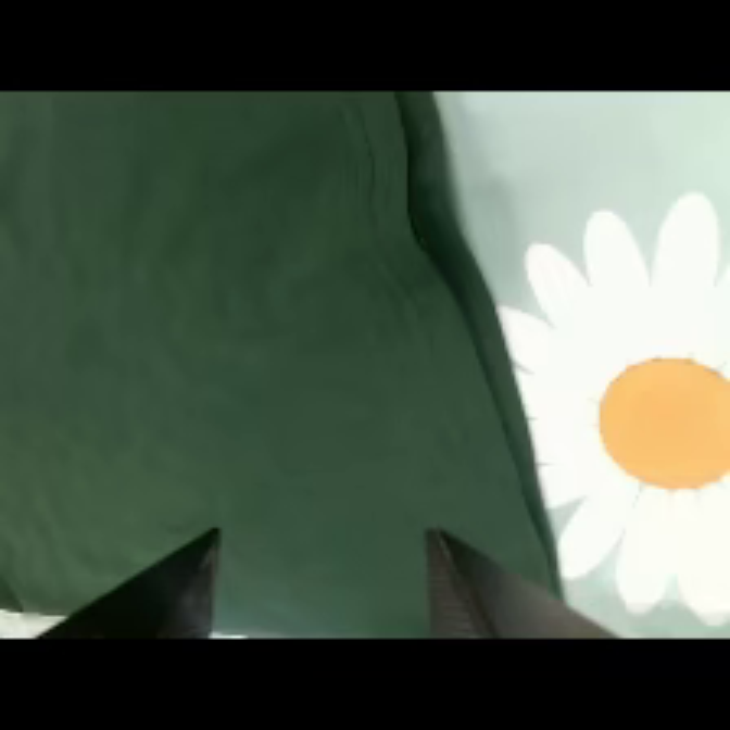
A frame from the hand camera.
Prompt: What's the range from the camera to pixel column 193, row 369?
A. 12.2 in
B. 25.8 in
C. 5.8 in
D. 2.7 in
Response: A

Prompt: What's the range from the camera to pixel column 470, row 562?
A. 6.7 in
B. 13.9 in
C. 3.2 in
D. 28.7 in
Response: A

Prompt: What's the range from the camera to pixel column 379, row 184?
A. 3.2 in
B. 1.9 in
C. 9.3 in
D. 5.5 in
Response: C

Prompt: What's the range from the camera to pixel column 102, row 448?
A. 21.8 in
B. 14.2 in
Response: B

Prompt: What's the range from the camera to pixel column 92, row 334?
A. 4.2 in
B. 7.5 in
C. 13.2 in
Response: C

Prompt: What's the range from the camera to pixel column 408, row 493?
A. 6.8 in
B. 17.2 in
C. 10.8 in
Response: C

